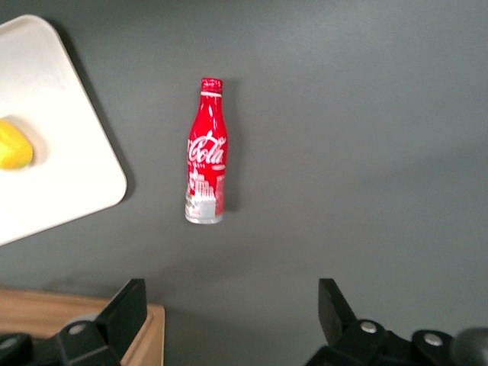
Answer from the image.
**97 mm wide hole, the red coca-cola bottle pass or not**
Yes

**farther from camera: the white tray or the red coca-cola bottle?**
white tray

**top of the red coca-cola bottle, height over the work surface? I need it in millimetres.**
51

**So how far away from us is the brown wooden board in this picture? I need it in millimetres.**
435

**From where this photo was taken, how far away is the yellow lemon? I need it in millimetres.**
389

